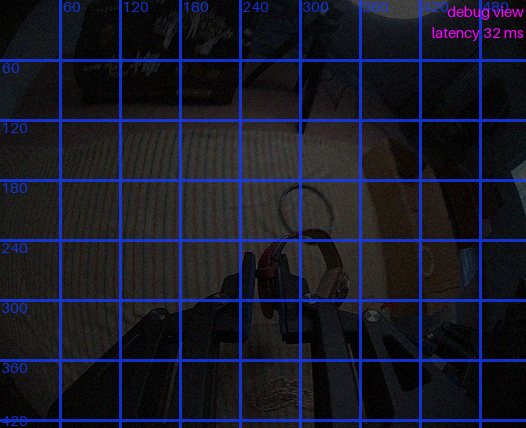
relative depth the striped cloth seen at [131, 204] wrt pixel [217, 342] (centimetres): 9.8
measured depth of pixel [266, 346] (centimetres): 14.9
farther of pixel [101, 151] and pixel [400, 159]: pixel [400, 159]
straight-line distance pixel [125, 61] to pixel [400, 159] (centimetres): 45.2
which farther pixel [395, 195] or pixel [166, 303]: pixel [395, 195]
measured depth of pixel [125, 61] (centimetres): 15.2
